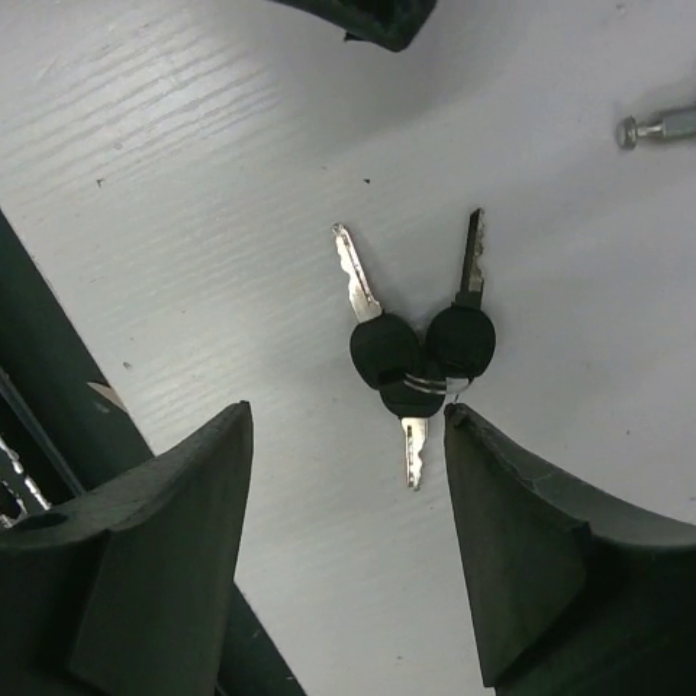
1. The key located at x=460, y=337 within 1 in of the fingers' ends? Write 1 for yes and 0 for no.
0
